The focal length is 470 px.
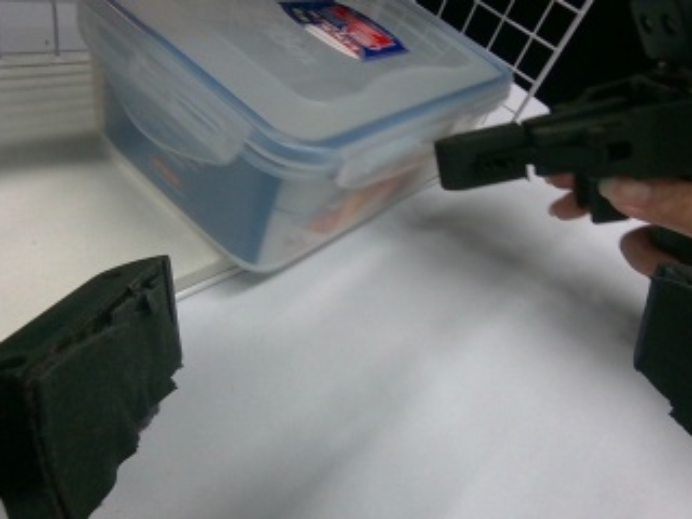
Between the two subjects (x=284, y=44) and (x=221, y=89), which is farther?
(x=284, y=44)

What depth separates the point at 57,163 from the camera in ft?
0.646

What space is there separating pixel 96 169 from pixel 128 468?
0.407 feet

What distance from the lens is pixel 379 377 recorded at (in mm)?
196

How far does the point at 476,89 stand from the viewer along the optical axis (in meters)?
0.224

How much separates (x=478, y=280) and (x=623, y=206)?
86mm

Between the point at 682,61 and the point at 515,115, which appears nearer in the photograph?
the point at 682,61

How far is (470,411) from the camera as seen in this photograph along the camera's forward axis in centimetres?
19.9

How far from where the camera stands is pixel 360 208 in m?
0.231

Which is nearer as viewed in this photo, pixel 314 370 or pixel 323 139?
pixel 323 139

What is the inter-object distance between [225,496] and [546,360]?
16.8cm

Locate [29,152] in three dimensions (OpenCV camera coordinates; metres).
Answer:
(-0.130, -0.044, 0.196)

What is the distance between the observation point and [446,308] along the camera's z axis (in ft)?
0.782

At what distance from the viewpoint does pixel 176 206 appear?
7.93 inches

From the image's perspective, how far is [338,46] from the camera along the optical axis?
0.202 metres

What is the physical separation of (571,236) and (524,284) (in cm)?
8.8

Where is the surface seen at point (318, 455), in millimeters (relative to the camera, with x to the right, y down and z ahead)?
(-9, 69, 165)

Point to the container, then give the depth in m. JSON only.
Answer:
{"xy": [282, 107], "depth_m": 0.160}
